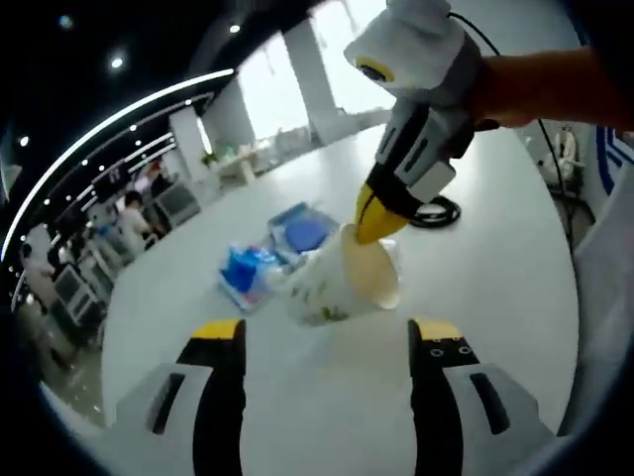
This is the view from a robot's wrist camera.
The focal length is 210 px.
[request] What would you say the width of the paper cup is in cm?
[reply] Roughly 6.1 cm.
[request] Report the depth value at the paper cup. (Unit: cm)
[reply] Its depth is about 13.0 cm.
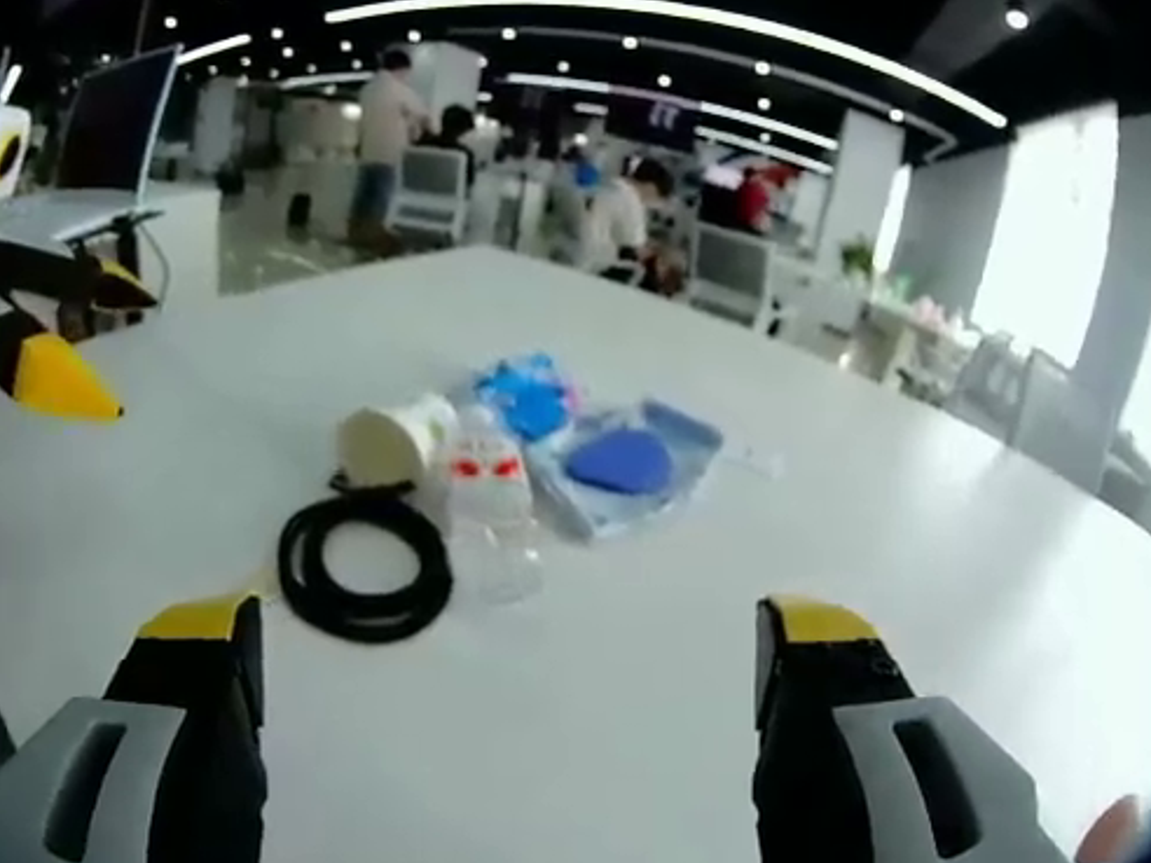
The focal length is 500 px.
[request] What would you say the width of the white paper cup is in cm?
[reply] Roughly 5.1 cm.
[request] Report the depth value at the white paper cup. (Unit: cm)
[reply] Its depth is about 32.3 cm.
